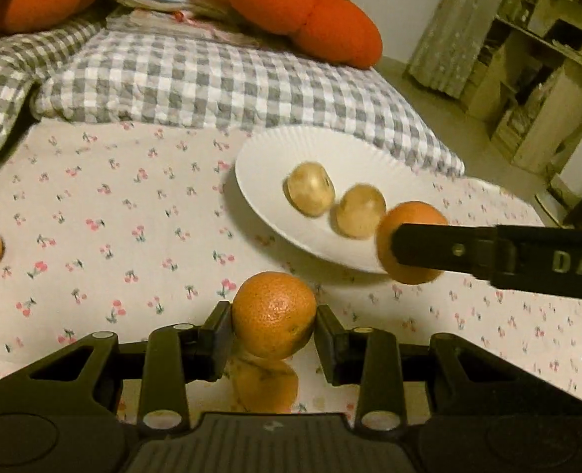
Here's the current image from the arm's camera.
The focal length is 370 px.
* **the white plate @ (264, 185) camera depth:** 13.1 inches
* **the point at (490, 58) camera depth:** 74.9 inches
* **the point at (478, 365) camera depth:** 3.2 inches
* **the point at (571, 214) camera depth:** 51.6 inches
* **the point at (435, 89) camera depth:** 89.6 inches
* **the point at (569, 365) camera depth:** 12.5 inches
